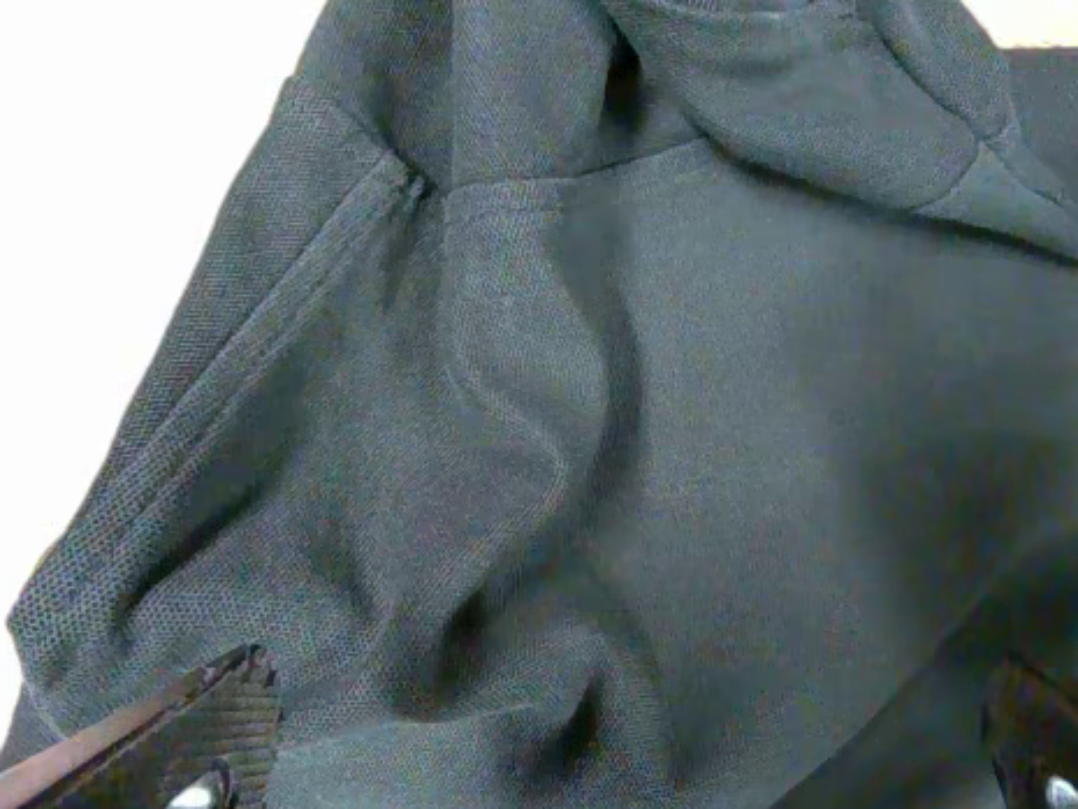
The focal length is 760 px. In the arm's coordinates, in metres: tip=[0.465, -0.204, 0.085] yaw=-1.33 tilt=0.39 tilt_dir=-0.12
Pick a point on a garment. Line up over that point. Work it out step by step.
Garment: at (768, 360)
Where the gripper would land: (581, 520)
Error right in the image ≈ 0.047 m
Error up in the image ≈ 0.040 m
Image right, in the arm's axes = (cos(yaw), sin(yaw)) = (cos(-1.33), sin(-1.33)) = (0.238, -0.971)
Image up, in the arm's axes = (-sin(yaw), cos(yaw)) = (0.971, 0.238)
Move = error right × image right + error up × image up = 0.047 × (0.238, -0.971) + 0.040 × (0.971, 0.238) = (0.050, -0.036) m
New position = tip + move = (0.465, -0.204) + (0.050, -0.036) = (0.515, -0.240) m
Length of the move = √(0.050² + (-0.036)²) = 0.062 m
Already lined up (within 0.02 m)? 0.062 ≥ 0.02, so no
